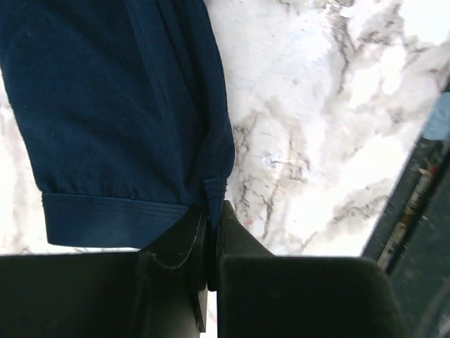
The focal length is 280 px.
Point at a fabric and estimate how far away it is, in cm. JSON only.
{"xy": [114, 82], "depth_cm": 16.5}
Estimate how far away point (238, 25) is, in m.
0.16
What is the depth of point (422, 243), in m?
0.21
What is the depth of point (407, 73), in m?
0.17
